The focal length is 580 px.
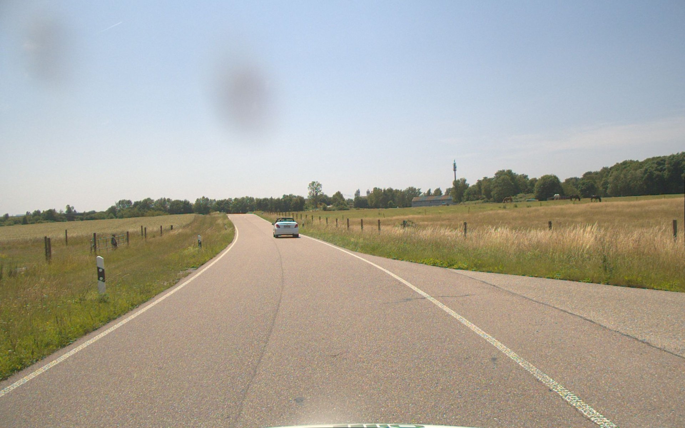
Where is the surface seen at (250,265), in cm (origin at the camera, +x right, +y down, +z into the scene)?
(-329, 178, 1951)

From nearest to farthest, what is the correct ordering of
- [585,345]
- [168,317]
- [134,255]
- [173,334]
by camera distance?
[585,345] < [173,334] < [168,317] < [134,255]

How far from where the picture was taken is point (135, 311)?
36.0 feet

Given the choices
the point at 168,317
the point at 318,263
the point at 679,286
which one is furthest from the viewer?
the point at 318,263

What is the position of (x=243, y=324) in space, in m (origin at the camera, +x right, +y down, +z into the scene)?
(-1.55, 1.61, 8.53)

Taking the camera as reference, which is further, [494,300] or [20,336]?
[494,300]

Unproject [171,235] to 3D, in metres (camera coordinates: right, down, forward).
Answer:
(-16.33, 2.18, 53.17)

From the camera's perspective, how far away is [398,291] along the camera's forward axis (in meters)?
11.6

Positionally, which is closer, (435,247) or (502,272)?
(502,272)

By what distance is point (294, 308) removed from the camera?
9721mm

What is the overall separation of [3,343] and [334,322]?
14.6 feet

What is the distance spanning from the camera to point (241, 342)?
23.6 feet

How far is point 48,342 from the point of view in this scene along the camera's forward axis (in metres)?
7.84

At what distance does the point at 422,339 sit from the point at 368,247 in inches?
688

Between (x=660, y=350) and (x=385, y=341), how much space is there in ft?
10.3

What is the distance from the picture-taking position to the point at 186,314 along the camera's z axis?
1009cm

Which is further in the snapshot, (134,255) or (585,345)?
(134,255)

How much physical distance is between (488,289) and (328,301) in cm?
363

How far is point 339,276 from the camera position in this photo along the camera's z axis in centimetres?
1470

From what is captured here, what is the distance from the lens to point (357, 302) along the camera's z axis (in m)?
10.1

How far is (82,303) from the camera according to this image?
36.0 feet

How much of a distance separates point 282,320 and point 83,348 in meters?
2.75

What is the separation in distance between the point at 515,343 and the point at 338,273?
9.30 meters
